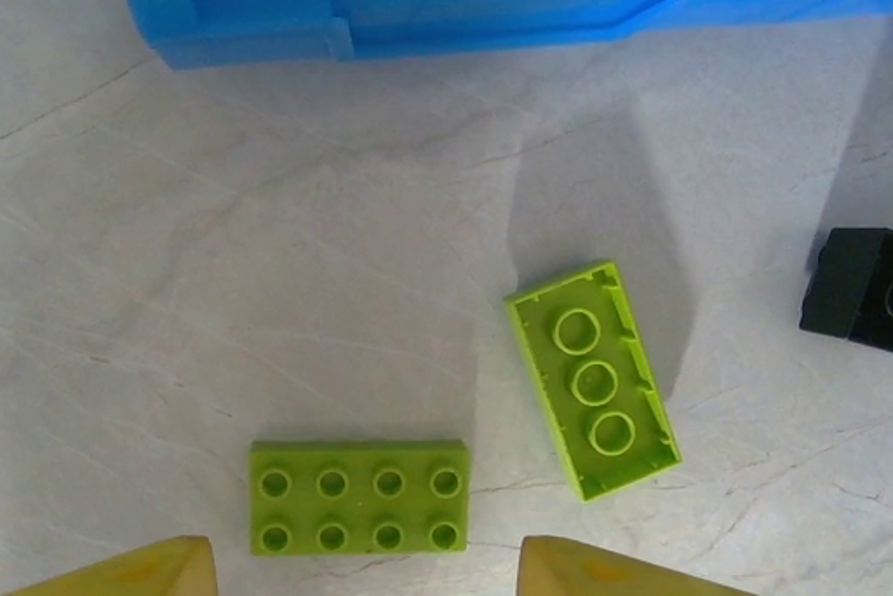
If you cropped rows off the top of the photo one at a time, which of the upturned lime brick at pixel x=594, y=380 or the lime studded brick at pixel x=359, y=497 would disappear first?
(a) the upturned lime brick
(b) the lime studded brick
a
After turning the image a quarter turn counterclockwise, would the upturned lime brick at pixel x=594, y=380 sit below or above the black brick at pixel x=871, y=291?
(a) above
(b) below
b
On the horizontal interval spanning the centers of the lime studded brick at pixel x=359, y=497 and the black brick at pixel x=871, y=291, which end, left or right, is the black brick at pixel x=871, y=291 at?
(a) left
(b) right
b
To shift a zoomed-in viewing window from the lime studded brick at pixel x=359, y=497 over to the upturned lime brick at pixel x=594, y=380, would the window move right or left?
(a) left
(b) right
b
